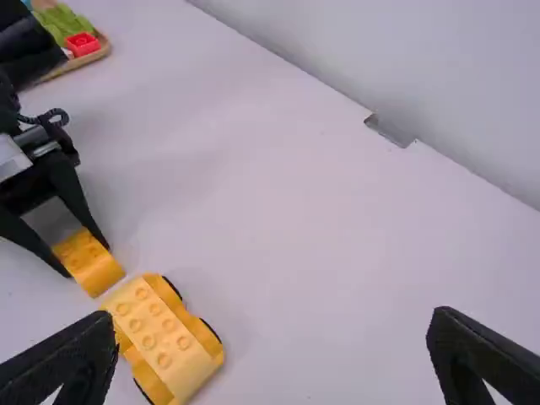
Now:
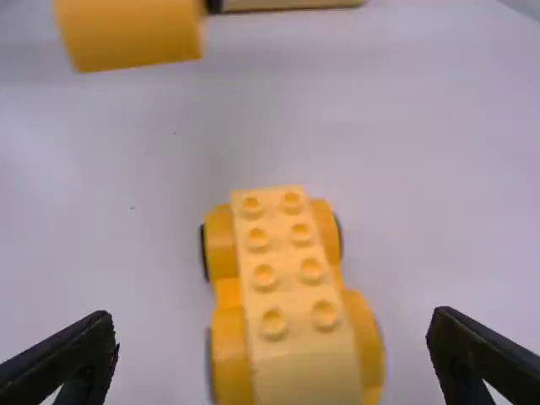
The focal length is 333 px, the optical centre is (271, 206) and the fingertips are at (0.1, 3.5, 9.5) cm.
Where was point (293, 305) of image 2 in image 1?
[168, 346]
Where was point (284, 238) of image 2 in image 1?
[148, 315]
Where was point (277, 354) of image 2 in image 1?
[171, 372]
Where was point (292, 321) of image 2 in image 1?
[171, 354]
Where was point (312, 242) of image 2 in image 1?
[162, 310]
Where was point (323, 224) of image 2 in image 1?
[163, 292]
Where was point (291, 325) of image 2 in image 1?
[171, 356]
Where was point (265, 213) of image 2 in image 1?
[131, 307]
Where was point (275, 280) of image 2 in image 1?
[154, 340]
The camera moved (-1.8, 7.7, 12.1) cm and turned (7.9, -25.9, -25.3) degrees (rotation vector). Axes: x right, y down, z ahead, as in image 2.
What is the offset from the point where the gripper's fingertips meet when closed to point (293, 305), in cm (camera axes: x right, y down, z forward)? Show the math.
Same point in image 1: (168, 346)
Lens distortion: small
Corrected for the turn = (168, 346) rotated by (-7.9, 25.9, 25.3) degrees = (257, 364)
Parallax in y = 364 - 305 = 59 px
Pixels from centre = 364 - 206 = 158 px
Depth = (focal length * move down - pixels from centre * move ahead) / parallax = (333 * 7.7 - 158 * 12.1) / 59 = (2564.1 - 1911.8) / 59 = 652.3 / 59 = 11.1 cm
Right of the camera = (x - centre x) * depth / focal length = (293 - 271) * 11.1 / 333 = 0.7 cm
Down from the camera = (y - centre y) * depth / focal length = (305 - 206) * 11.1 / 333 = 3.3 cm
Offset = (right, down, depth) - fingertips = (0.7, 3.3, 11.1) - (0.1, 3.5, 9.5) = (0.6, -0.2, 1.6) cm
Between the fingers? maybe
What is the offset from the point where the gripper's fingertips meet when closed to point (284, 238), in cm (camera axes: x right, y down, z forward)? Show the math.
Same point in image 1: (148, 315)
Lens distortion: small
Corrected for the turn = (148, 315) rotated by (-7.9, 25.9, 25.3) degrees = (255, 326)
Parallax in y = 326 - 238 = 88 px
Pixels from centre = 326 - 206 = 120 px
Depth = (focal length * move down - pixels from centre * move ahead) / parallax = (333 * 7.7 - 120 * 12.1) / 88 = (2564.1 - 1452) / 88 = 1112.1 / 88 = 12.6 cm
Right of the camera = (x - centre x) * depth / focal length = (284 - 271) * 12.6 / 333 = 0.5 cm
Down from the camera = (y - centre y) * depth / focal length = (238 - 206) * 12.6 / 333 = 1.2 cm
Offset = (right, down, depth) - fingertips = (0.5, 1.2, 12.6) - (0.1, 3.5, 9.5) = (0.4, -2.3, 3.1) cm
Between the fingers? no
